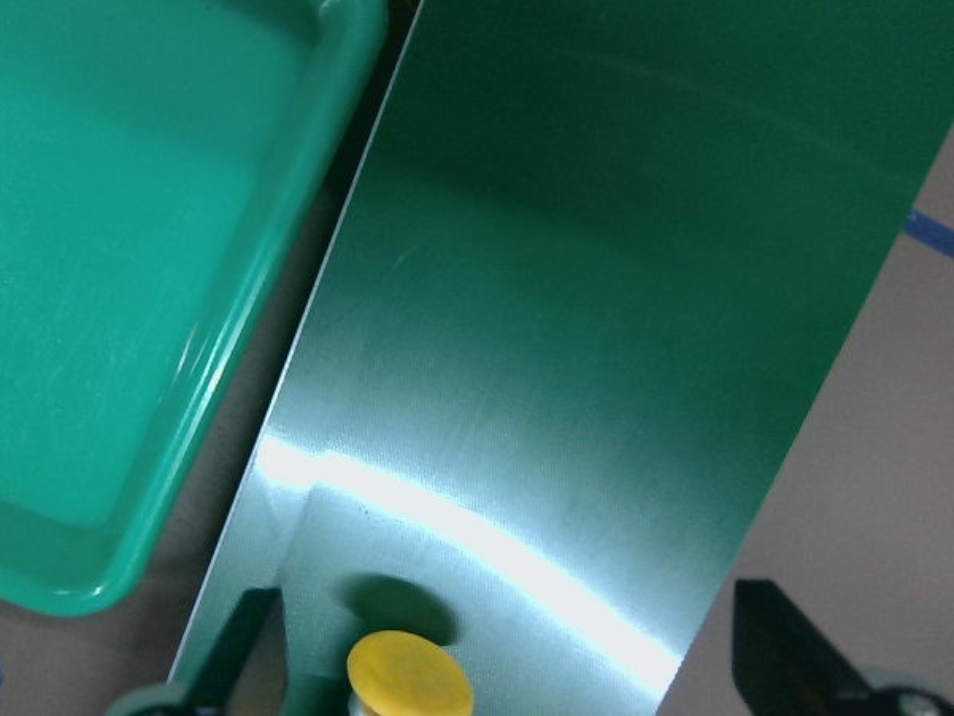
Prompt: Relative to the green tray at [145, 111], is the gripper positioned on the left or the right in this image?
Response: Right.

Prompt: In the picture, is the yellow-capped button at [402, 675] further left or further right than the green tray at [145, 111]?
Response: Right.

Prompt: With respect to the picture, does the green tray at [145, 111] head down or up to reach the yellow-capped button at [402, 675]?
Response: Down.

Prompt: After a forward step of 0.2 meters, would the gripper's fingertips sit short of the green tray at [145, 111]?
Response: No.

